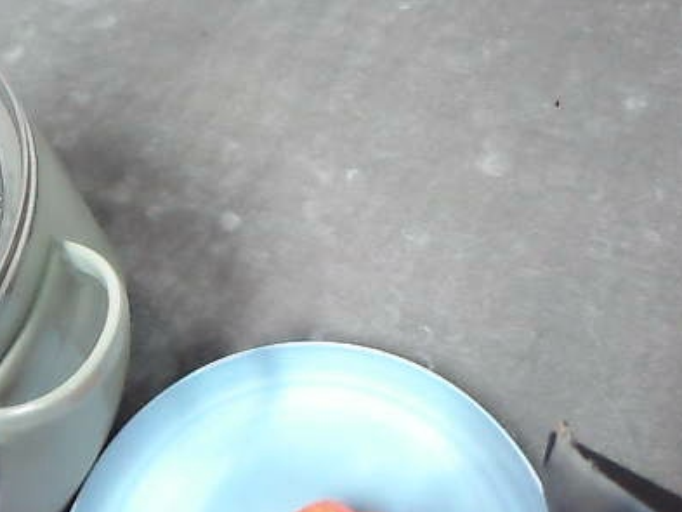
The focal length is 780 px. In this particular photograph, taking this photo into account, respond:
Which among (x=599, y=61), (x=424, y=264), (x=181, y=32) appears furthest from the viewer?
(x=181, y=32)

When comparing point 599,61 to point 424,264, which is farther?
point 599,61

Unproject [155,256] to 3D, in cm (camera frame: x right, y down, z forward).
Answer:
(-9.8, 0.0, 40.9)

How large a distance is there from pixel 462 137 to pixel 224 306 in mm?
164

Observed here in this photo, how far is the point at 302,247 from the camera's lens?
0.409 metres

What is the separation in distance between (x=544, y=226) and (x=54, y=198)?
24.4 centimetres

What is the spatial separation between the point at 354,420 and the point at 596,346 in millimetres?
117

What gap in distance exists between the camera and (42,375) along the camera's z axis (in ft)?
0.848

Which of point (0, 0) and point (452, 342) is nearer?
point (452, 342)

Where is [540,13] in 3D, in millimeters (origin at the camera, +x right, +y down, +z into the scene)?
(120, -146, 497)

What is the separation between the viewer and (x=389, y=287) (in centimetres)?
39.3

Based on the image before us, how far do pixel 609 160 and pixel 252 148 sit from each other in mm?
192

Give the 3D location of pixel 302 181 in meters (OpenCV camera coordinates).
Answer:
(-0.021, -0.041, 0.433)

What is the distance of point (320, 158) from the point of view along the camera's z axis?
0.442m

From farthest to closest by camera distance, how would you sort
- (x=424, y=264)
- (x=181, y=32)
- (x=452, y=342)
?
(x=181, y=32) > (x=424, y=264) > (x=452, y=342)

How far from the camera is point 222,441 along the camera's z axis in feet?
1.136

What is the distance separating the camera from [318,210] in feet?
1.383

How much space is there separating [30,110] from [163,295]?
16.9 cm

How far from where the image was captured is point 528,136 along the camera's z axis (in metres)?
0.443

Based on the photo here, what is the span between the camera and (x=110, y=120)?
466 mm

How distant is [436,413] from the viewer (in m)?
0.340

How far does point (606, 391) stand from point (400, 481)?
10.2cm

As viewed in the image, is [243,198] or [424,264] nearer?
[424,264]
